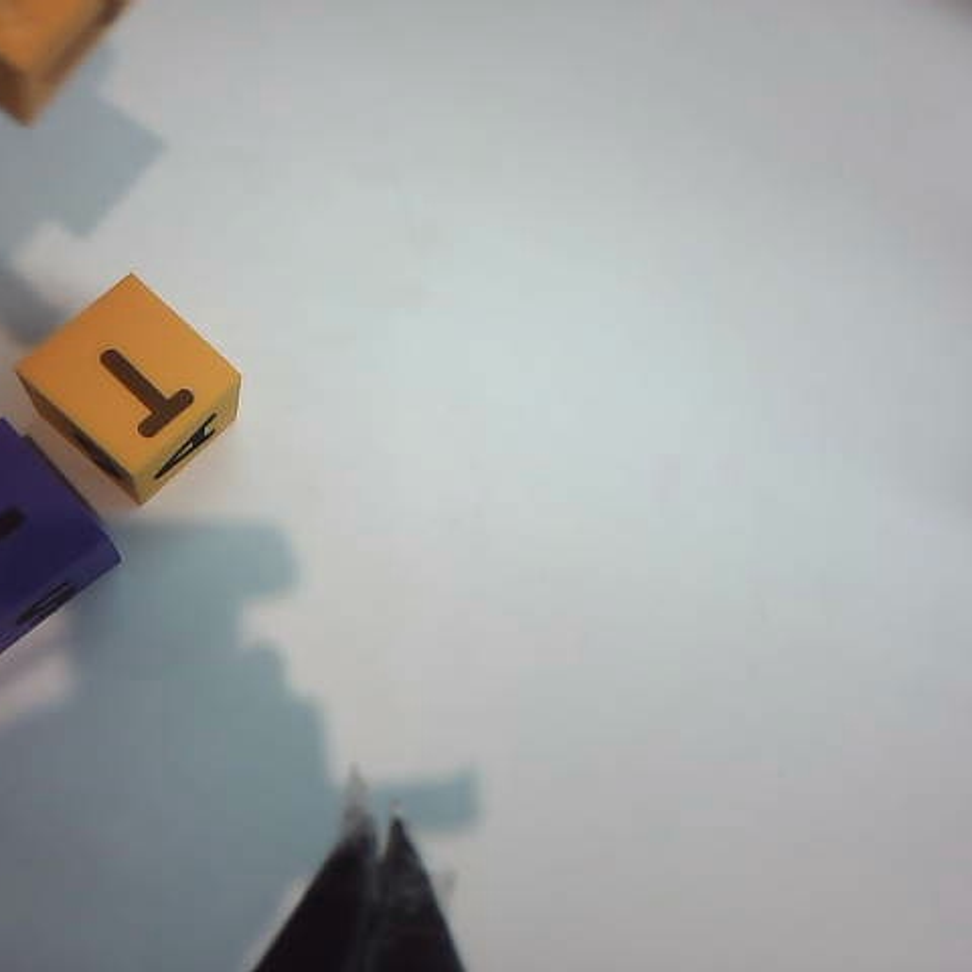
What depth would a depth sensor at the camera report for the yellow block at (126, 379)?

It's about 12 in away.

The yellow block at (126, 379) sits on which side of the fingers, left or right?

My answer: left.

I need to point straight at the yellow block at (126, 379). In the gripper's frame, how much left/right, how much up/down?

You'd move 4 in left and 2 in down.

